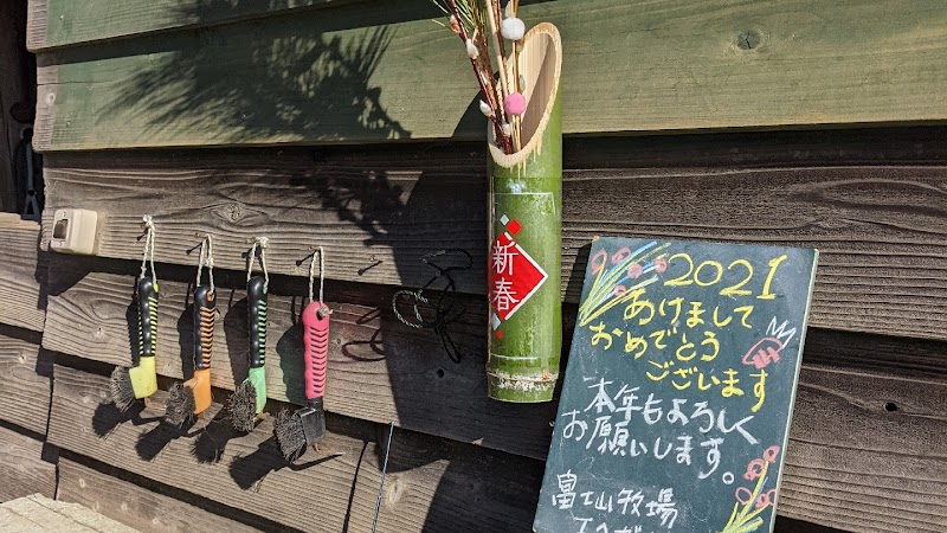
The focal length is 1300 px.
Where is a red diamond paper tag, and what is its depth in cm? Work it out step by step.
Location: (511, 276)
Edges: (511, 315), (514, 220)
Size in the image = √((514 - 511)² + (315 - 220)²) = 95 px
Actual size ≈ 10.4 cm
Distance from the camera = focal length · actual size / size in the image = 1300 · 10.4 / 95 = 142.3 cm
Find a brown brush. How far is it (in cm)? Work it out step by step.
Location: (201, 378)
Edges: (182, 424), (210, 288)
Size in the image = √((210 - 182)² + (424 - 288)²) = 139 px
Actual size ≈ 19.2 cm
Distance from the camera = focal length · actual size / size in the image = 1300 · 19.2 / 139 = 179.6 cm
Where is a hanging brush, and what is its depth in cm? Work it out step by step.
Location: (314, 379)
Edges: (295, 460), (321, 246)
Size in the image = √((321 - 295)² + (460 - 246)²) = 216 px
Actual size ≈ 27.8 cm
Distance from the camera = focal length · actual size / size in the image = 1300 · 27.8 / 216 = 167.3 cm
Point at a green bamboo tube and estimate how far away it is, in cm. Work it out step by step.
Location: (529, 236)
Edges: (519, 399), (540, 26)
Size in the image = √((540 - 519)² + (399 - 26)²) = 374 px
Actual size ≈ 40.9 cm
Distance from the camera = focal length · actual size / size in the image = 1300 · 40.9 / 374 = 142.2 cm
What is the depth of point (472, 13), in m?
1.419
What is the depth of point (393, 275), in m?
1.637
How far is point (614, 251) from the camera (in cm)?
144.0
